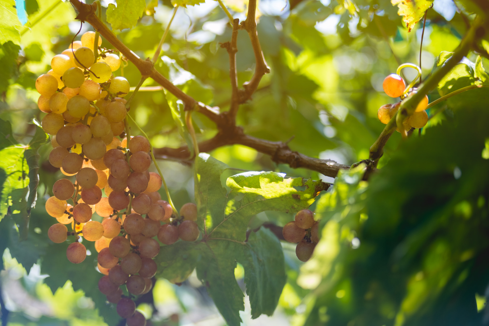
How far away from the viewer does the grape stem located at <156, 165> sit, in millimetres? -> 302 millimetres
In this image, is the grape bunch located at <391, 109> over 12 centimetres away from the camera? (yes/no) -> yes
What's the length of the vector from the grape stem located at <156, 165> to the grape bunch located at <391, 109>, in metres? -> 0.178 metres
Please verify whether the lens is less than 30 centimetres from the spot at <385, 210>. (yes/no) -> yes
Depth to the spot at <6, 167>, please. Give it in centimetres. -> 30.2 centimetres
